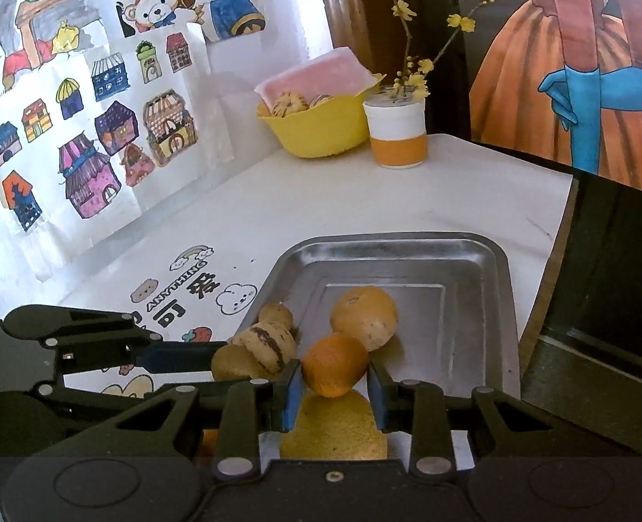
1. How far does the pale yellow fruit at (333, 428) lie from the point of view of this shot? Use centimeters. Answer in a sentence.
The pale yellow fruit at (333, 428) is at a depth of 14.4 cm.
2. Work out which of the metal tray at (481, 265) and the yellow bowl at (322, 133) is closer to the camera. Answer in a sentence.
Checking the metal tray at (481, 265) against the yellow bowl at (322, 133), the one with less depth is the metal tray.
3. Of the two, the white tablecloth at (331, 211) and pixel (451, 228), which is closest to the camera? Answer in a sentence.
Weighing the white tablecloth at (331, 211) against pixel (451, 228) for camera distance, the nearer is pixel (451, 228).
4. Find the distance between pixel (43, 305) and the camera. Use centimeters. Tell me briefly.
Pixel (43, 305) has a depth from the camera of 15.8 cm.
